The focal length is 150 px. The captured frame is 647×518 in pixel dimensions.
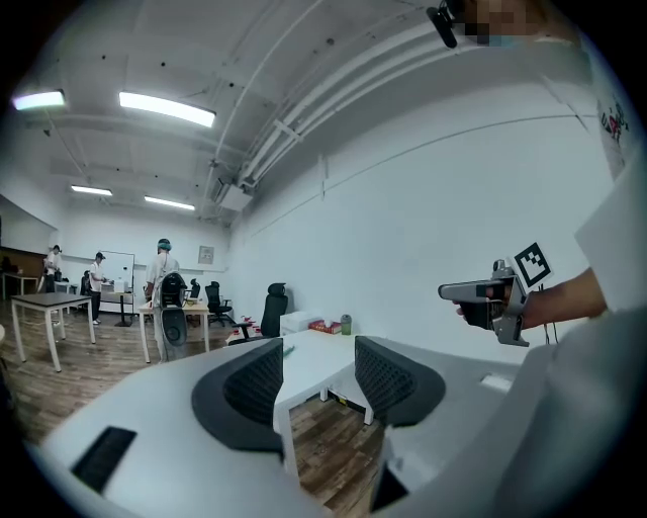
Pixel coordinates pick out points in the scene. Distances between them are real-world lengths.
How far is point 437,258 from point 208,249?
591.5 centimetres

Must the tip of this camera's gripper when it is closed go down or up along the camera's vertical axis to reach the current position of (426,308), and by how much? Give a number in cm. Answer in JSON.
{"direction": "down", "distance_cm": 25.6}

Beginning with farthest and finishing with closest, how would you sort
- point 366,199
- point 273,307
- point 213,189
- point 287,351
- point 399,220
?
point 213,189 > point 273,307 > point 366,199 > point 399,220 > point 287,351

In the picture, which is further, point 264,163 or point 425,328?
point 264,163

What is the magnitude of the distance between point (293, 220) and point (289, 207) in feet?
0.860

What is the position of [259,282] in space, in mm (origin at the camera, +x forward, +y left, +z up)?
(2730, 1156, -400)

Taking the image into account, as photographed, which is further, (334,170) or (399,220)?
(334,170)

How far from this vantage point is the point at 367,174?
4.244 feet

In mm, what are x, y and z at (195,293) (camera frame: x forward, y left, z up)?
(3522, 3483, -903)

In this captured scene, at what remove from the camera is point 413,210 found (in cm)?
99.2

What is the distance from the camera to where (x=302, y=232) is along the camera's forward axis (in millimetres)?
1902

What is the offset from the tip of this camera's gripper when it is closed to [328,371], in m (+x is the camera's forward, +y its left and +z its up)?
(0.513, -0.022, -0.458)

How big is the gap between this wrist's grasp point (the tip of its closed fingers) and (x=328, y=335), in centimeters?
119.0

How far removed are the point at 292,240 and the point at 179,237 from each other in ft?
14.886

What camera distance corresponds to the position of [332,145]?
5.583 feet

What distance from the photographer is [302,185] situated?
202.5 centimetres

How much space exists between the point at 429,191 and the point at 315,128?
6.961 feet

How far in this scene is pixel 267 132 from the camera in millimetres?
1785

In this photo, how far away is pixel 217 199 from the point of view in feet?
9.894

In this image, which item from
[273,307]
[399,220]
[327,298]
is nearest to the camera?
[399,220]

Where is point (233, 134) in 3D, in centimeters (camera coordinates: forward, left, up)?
(210.6, 161.9, 233.0)

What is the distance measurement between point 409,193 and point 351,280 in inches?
33.59

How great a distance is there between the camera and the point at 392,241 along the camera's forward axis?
1098mm

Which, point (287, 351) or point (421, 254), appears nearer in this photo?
point (287, 351)

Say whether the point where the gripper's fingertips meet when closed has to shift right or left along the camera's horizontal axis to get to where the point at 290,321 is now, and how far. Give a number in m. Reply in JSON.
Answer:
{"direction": "left", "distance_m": 0.298}

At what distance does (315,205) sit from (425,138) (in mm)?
1296

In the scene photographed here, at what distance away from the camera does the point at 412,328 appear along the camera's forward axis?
923 millimetres
